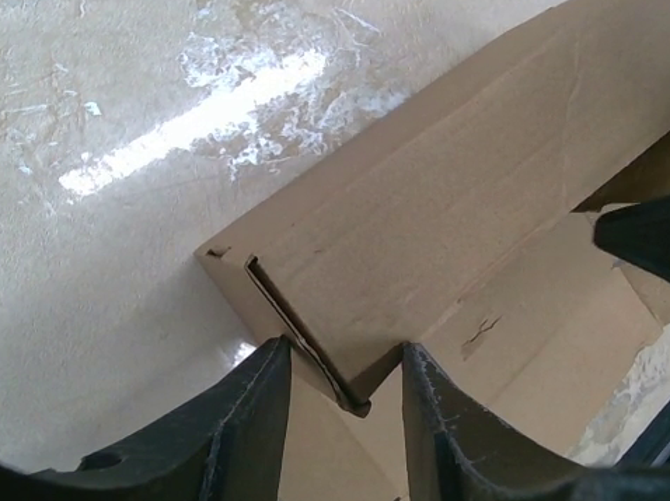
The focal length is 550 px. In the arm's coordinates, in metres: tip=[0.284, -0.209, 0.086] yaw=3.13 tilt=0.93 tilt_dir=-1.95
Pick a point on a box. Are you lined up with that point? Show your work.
Box: pixel (436, 234)
Going straight down, the gripper lands at: (344, 350)
Offset right in the picture ≈ 0.020 m
Offset up in the picture ≈ 0.031 m
Picture right, in the arm's axes = (cos(yaw), sin(yaw)) = (cos(3.13), sin(3.13)) = (-1.000, 0.012)
Picture up, in the arm's axes = (-sin(yaw), cos(yaw)) = (-0.012, -1.000)
Move = offset right × picture right + offset up × picture up = 0.020 × (-1.000, 0.012) + 0.031 × (-0.012, -1.000) = (-0.020, -0.031) m
New position = tip + move = (0.284, -0.209) + (-0.020, -0.031) = (0.264, -0.240) m
Length of the move = √((-0.020)² + (-0.031)²) = 0.037 m
Lined up (within 0.02 m)? 0.037 ≥ 0.02, so no
